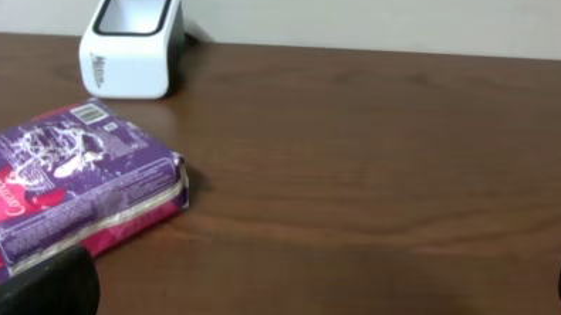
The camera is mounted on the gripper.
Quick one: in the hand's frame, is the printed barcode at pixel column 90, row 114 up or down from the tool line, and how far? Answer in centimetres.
Down by 7.1 centimeters

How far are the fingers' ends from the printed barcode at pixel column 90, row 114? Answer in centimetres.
Approx. 31.3 centimeters

